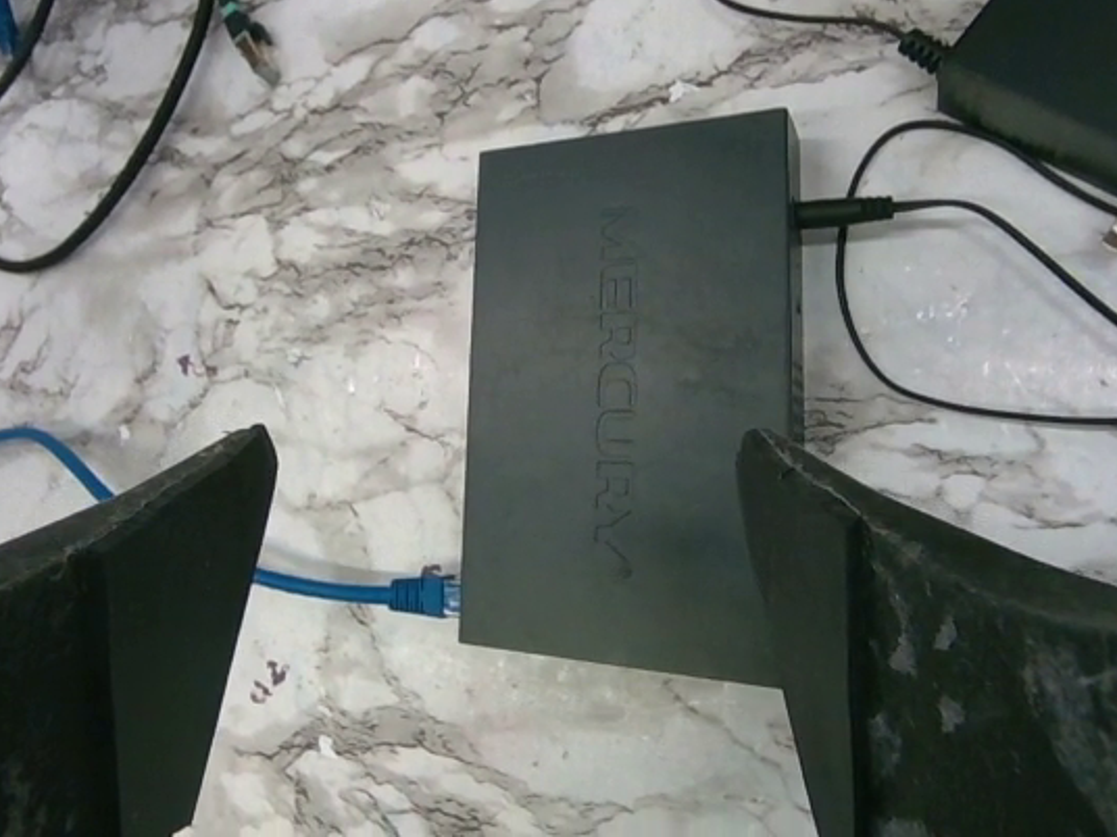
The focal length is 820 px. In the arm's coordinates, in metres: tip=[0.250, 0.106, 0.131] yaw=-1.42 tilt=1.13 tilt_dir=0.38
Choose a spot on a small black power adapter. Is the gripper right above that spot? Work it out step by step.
Small black power adapter: at (1072, 67)
Where the gripper would land: (659, 471)
Gap right in the picture ≈ 0.112 m
Gap up in the picture ≈ 0.092 m
Picture right, in the arm's axes = (cos(yaw), sin(yaw)) = (cos(-1.42), sin(-1.42)) = (0.150, -0.989)
Picture up, in the arm's axes = (-sin(yaw), cos(yaw)) = (0.989, 0.150)
Move = gap right × picture right + gap up × picture up = 0.112 × (0.150, -0.989) + 0.092 × (0.989, 0.150) = (0.108, -0.097) m
Goal = tip + move = (0.250, 0.106) + (0.108, -0.097) = (0.358, 0.009) m
Length of the move = √(0.108² + (-0.097)²) = 0.145 m
Lined up (within 0.02 m)? 0.145 ≥ 0.02, so no
